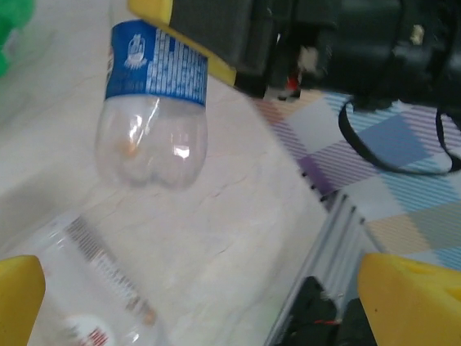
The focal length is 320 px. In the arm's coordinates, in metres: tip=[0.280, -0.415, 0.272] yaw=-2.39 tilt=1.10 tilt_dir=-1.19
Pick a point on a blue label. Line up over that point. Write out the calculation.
Blue label: at (157, 68)
Spot straight below the gripper: (28, 315)
Offset right in the picture ≈ -0.004 m
Offset up in the picture ≈ 0.101 m
Picture right, in the arm's axes = (cos(yaw), sin(yaw)) = (cos(-2.39), sin(-2.39)) = (-0.731, -0.683)
Picture up, in the arm's axes = (-sin(yaw), cos(yaw)) = (0.683, -0.731)
Move = offset right * picture right + offset up * picture up = -0.004 * (-0.731, -0.683) + 0.101 * (0.683, -0.731) = (0.072, -0.071) m
Target = tip + move = (0.280, -0.415) + (0.072, -0.071) = (0.352, -0.486) m
Distance to move = sqrt(0.072^2 + (-0.071)^2) = 0.101 m
Lined up before moving (within 0.02 m)? 0.101 >= 0.02, so no
